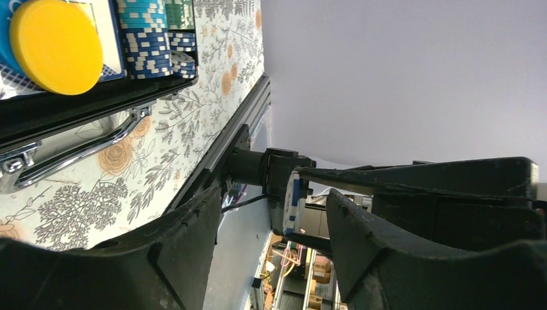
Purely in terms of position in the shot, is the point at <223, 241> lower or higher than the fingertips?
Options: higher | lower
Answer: lower
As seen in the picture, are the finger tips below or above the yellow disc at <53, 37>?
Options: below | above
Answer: below
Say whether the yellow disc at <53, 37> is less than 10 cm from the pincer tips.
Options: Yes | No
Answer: No
